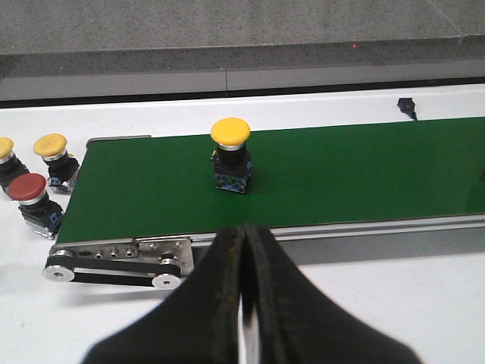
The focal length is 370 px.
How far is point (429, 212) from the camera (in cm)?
37.2
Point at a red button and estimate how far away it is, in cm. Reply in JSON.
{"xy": [27, 186], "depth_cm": 39.9}
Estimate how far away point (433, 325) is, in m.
0.362
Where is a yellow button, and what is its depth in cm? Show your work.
Position in the image: (229, 130)
Edge pixels: (211, 131), (249, 131)
Size in pixels = 249 − 211 = 38 px
Actual size ≈ 3.6 cm
Distance = focal length × actual size ÷ size in pixels = 370 × 3.6 ÷ 38 = 35.1 cm
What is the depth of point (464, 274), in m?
0.400
